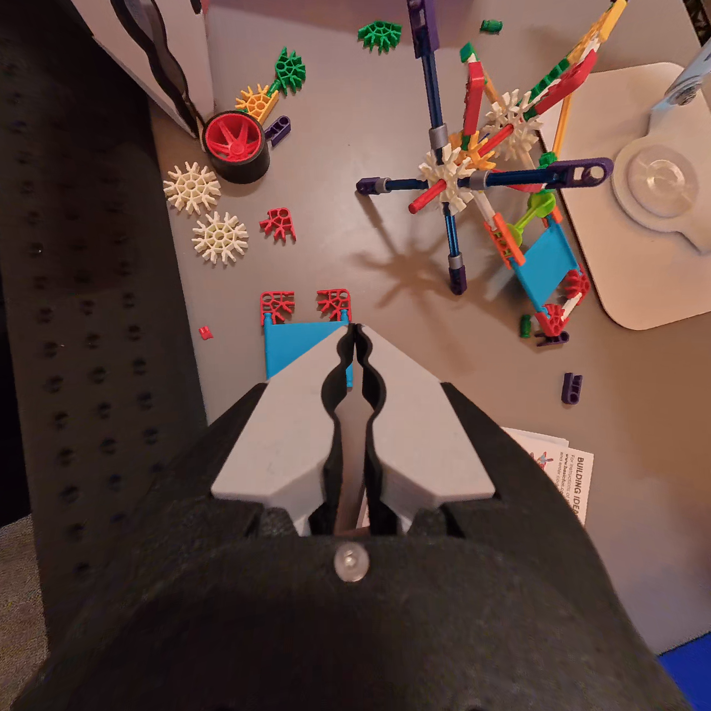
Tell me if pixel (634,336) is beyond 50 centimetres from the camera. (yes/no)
no
